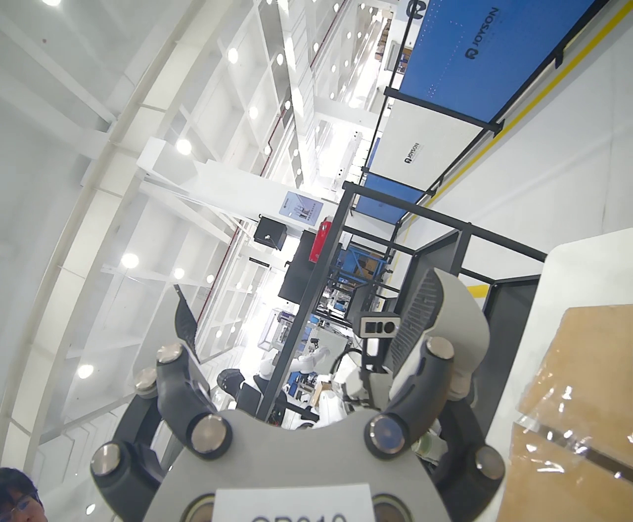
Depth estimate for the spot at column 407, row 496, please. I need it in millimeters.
~48 mm
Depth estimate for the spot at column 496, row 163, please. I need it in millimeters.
~2052 mm
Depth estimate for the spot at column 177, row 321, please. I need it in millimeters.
~95 mm
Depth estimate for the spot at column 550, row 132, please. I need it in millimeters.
~1480 mm
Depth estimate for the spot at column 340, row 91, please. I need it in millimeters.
~5190 mm
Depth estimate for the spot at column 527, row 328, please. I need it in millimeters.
~454 mm
